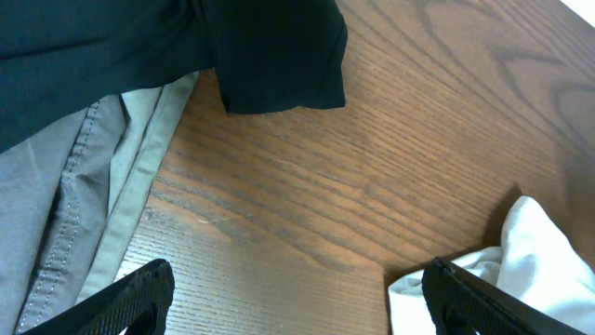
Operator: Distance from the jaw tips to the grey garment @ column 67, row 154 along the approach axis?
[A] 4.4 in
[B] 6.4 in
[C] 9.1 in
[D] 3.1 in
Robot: D
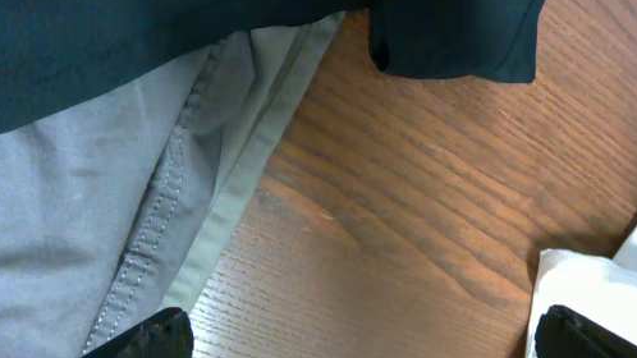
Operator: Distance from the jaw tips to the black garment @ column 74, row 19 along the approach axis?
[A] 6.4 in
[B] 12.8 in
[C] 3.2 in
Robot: C
